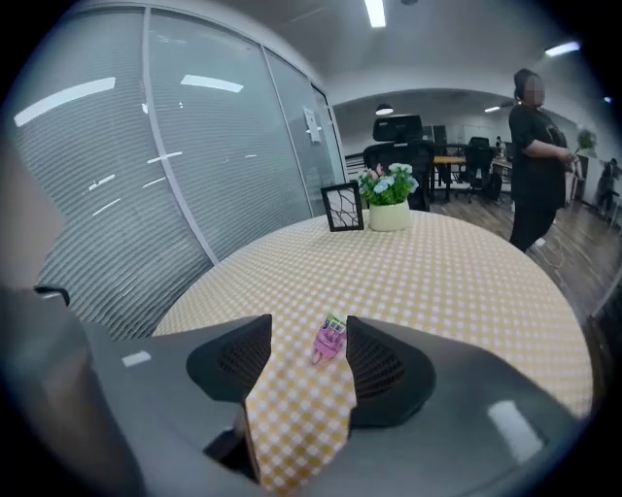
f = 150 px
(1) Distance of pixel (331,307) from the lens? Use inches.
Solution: 9.6 in
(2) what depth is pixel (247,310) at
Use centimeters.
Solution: 28.9 cm
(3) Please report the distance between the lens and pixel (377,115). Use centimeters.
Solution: 271.3 cm
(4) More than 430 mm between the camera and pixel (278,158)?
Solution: Yes
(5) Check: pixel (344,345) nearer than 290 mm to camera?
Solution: Yes
